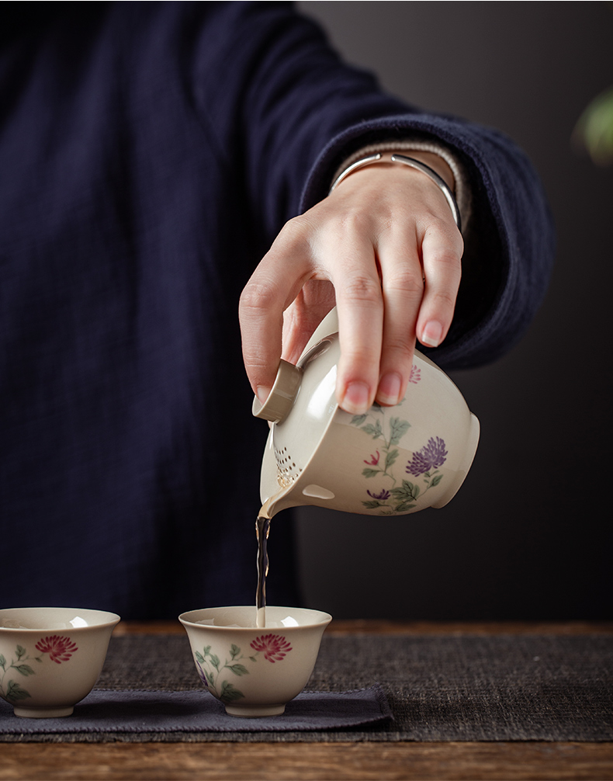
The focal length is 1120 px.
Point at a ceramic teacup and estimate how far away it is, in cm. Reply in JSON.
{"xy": [254, 655], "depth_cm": 48.9}
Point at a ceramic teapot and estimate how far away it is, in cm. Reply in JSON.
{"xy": [364, 442], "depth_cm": 47.7}
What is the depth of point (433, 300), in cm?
47.9
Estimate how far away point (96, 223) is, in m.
0.82
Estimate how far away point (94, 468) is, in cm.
80.8
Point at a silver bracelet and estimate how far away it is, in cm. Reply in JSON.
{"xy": [412, 164], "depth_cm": 56.9}
